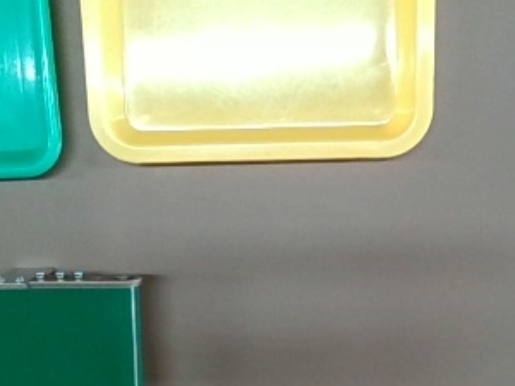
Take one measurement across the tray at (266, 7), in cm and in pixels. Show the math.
Actual size ≈ 26.3 cm
Edge pixels: (83, 7), (433, 7)
Size in pixels = 433 - 83 = 350 px
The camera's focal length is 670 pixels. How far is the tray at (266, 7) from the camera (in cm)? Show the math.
Depth = focal length · actual size / size in pixels = 670 · 26.3 / 350 = 50.3 cm
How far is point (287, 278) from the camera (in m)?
0.56
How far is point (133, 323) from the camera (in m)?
0.50
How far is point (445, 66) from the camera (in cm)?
52.5
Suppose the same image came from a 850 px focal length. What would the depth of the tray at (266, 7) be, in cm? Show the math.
Depth = focal length · actual size / size in pixels = 850 · 26.3 / 350 = 63.9 cm
